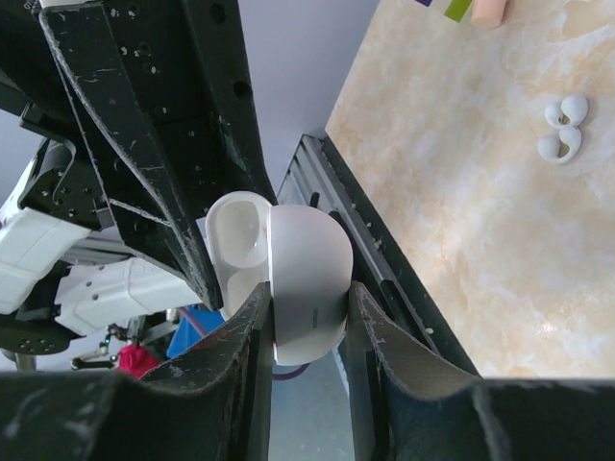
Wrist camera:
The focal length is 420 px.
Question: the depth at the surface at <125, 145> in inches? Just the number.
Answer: 6.1

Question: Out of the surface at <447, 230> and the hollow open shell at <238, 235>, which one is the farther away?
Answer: surface at <447, 230>

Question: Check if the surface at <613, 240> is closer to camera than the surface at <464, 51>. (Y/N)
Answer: Y

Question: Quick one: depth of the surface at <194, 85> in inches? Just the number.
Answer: 7.4

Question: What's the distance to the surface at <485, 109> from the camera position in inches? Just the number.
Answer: 13.9

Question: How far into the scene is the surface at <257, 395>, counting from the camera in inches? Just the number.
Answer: 3.3

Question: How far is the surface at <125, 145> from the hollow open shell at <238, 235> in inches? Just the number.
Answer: 2.3

